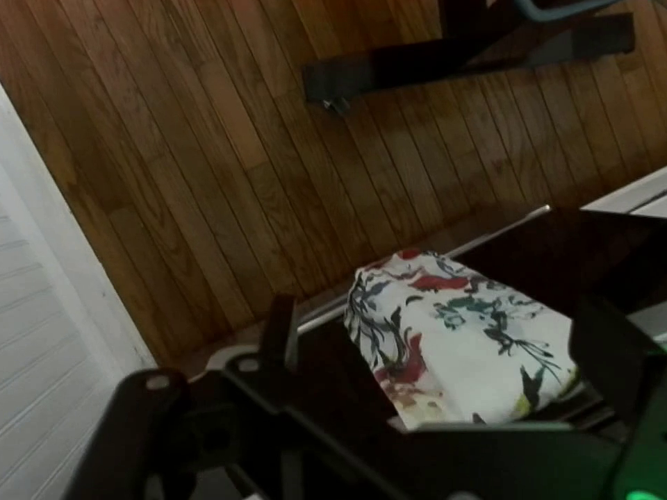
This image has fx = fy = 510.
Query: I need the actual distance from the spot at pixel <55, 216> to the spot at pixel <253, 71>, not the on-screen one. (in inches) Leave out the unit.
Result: 19.4
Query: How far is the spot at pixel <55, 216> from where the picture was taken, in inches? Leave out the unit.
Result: 40.4
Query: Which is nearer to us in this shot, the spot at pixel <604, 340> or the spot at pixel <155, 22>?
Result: spot at pixel <604, 340>
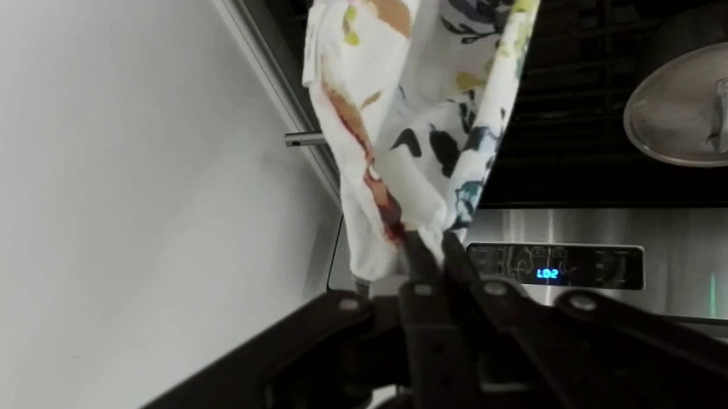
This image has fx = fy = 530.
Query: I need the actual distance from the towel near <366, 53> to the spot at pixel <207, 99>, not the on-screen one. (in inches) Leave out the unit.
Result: 27.2
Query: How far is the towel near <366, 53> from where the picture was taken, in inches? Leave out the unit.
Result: 5.9
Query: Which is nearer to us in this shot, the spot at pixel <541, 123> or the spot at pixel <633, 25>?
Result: spot at pixel <633, 25>
